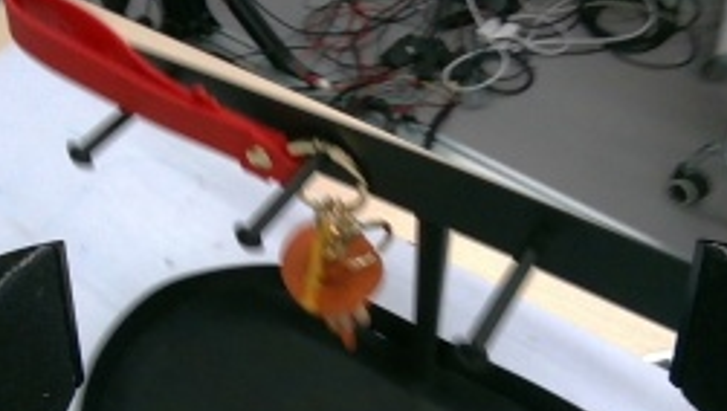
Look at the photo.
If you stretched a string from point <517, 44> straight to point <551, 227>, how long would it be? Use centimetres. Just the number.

137.4

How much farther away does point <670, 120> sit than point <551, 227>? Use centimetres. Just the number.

116.0

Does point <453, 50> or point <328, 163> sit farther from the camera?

point <453, 50>

